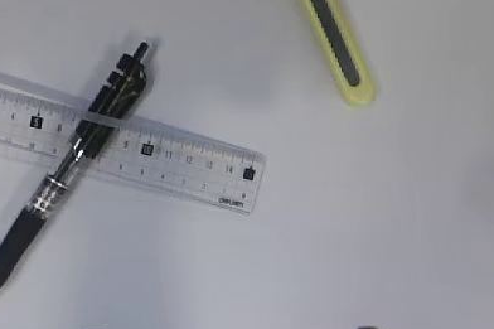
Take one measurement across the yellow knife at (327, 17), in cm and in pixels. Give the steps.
True size ≈ 1.7 cm
Opposite edges: (311, 25), (343, 11)
Size in the image = √((343 - 311)² + (25 - 11)²) = 35 px
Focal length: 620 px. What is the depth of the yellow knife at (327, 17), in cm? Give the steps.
Distance = focal length · true size / size in the image = 620 · 1.7 / 35 = 30.1 cm
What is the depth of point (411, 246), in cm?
30.6
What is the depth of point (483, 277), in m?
0.309
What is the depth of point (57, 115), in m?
0.278
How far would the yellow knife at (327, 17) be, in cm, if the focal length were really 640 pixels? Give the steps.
Distance = focal length · true size / size in the image = 640 · 1.7 / 35 = 31.1 cm
